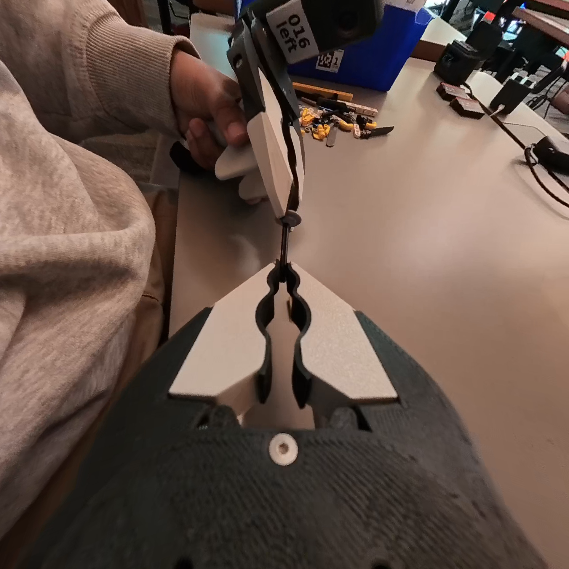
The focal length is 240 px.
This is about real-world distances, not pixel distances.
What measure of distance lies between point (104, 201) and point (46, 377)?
0.119 metres

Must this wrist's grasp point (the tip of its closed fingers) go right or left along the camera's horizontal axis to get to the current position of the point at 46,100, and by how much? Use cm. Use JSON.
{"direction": "left", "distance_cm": 21.7}

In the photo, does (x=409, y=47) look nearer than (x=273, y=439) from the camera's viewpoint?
No

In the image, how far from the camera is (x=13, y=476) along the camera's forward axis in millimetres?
114

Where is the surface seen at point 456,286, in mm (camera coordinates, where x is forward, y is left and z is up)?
(240, -173, -2)

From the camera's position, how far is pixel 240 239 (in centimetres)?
22.0

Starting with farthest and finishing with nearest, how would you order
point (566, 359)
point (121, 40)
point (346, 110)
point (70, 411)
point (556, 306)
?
point (346, 110) > point (556, 306) > point (566, 359) > point (121, 40) > point (70, 411)

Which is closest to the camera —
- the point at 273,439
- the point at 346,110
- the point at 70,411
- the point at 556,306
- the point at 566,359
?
the point at 273,439

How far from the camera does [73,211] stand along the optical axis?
5.70 inches

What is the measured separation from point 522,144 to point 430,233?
1.305 feet

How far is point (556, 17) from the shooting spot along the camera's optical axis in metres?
1.510

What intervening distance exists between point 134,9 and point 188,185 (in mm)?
1770

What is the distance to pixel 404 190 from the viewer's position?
1.005ft

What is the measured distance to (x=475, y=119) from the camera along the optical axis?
1.544 feet

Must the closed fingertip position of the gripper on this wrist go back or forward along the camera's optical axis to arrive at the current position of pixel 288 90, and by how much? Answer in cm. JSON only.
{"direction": "forward", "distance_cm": 5.2}

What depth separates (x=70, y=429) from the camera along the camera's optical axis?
13.4 cm

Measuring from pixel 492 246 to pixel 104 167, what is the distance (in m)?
0.398

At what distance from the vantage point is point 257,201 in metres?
0.226

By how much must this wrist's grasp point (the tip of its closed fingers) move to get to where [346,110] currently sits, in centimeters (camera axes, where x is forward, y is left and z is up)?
(22.0, -9.7, 25.6)

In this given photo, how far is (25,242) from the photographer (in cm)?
10.7

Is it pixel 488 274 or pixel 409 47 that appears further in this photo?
pixel 409 47

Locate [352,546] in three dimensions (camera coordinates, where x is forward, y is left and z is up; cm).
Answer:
(3.8, -1.1, -4.2)

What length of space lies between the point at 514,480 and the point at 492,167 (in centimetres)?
42.6

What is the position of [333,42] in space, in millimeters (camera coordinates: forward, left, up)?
(192, -39, 195)

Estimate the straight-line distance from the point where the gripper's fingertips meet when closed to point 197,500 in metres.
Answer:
0.123

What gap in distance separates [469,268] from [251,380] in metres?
0.283

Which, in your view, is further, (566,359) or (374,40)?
(374,40)
